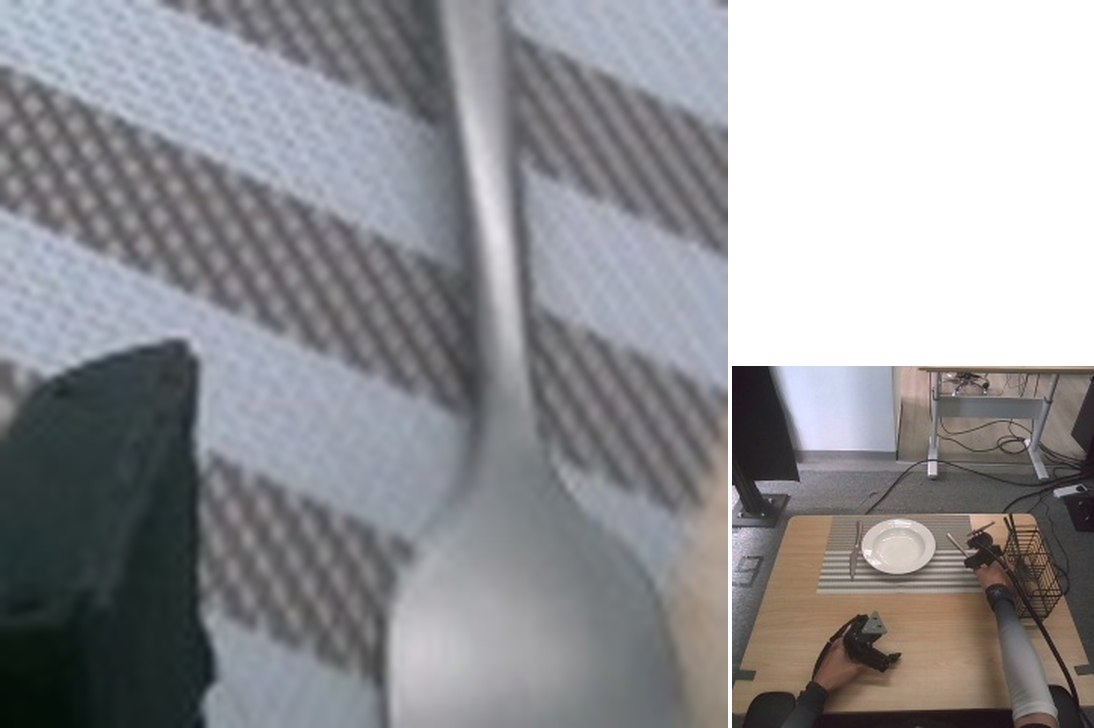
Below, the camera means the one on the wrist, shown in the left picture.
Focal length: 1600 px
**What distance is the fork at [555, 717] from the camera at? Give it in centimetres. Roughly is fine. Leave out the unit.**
12

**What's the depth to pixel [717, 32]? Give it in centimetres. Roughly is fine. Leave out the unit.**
14

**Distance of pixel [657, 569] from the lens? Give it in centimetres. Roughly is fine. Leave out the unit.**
13

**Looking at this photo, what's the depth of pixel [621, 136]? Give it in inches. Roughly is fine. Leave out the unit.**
5

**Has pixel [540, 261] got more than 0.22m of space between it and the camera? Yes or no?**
no

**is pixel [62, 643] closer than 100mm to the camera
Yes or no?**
yes

